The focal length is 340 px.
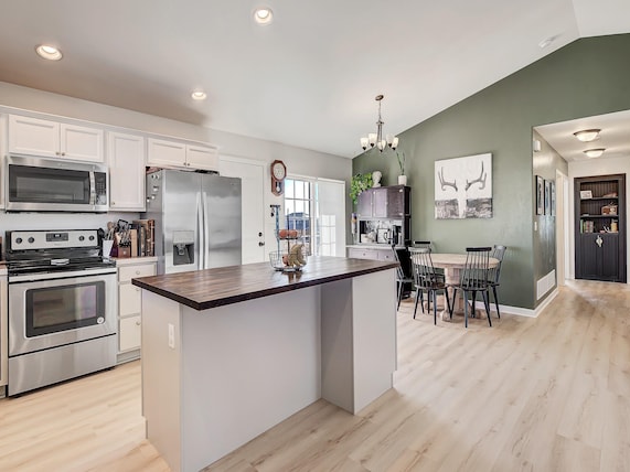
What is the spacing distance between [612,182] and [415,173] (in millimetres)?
4569

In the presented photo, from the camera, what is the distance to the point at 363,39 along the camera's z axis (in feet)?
10.8

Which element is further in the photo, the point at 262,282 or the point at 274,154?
the point at 274,154

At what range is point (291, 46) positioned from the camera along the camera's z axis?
10.4ft

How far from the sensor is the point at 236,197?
3961 mm

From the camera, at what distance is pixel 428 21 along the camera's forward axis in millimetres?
3241

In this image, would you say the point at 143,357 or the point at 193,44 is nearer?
the point at 143,357

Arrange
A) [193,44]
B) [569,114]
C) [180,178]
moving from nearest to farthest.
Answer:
[193,44] → [180,178] → [569,114]

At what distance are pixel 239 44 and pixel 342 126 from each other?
94.9 inches

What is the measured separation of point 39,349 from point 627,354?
5.19 meters

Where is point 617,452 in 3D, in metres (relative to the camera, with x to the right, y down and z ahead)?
(1.67, 1.20, 1.87)

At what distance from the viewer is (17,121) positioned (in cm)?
283

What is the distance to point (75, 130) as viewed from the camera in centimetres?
312

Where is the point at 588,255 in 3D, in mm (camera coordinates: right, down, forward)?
(5789, 408, 7166)

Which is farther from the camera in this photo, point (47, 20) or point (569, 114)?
point (569, 114)

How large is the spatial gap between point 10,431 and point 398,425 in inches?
97.2

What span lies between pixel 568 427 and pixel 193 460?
7.35 ft

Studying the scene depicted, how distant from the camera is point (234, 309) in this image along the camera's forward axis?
1984 mm

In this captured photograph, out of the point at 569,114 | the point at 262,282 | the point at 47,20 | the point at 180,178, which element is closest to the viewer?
the point at 262,282

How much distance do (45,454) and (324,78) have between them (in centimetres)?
391

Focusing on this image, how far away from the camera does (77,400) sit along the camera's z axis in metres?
2.55

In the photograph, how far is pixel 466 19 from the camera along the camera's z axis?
3.33m

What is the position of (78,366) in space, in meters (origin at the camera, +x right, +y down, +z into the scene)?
(-1.99, 1.10, 2.89)
